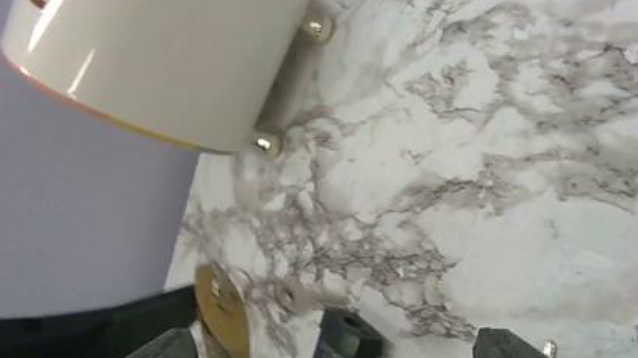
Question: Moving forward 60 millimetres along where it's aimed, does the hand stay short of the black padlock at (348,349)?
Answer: Yes

